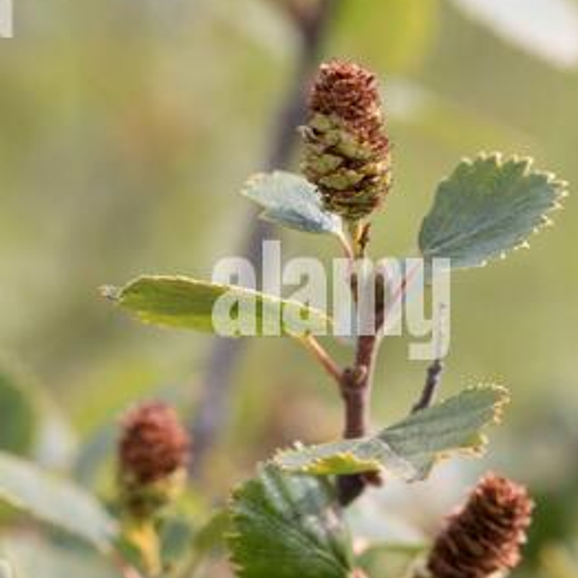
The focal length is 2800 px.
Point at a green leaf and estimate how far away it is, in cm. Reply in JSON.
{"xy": [407, 440], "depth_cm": 23.0}
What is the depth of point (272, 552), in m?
0.243
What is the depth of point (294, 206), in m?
0.243
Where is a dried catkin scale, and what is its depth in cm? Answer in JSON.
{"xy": [347, 140], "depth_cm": 23.1}
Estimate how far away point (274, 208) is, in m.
0.242
